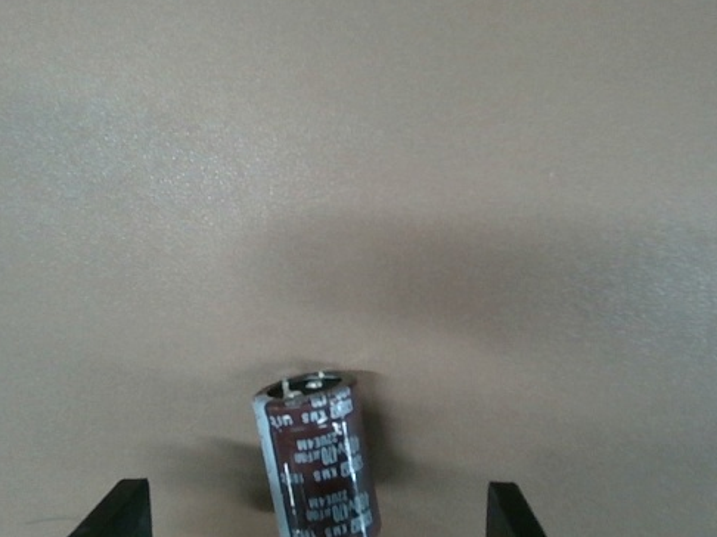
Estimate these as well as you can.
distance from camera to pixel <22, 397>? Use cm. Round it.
Approximately 18 centimetres.
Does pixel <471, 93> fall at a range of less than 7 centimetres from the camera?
no
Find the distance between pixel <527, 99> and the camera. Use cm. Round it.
Looks like 17 centimetres.
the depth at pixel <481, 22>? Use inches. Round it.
Roughly 6 inches from the viewpoint.
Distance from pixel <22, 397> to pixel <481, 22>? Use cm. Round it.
About 18 centimetres apart.
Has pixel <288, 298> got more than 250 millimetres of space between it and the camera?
no
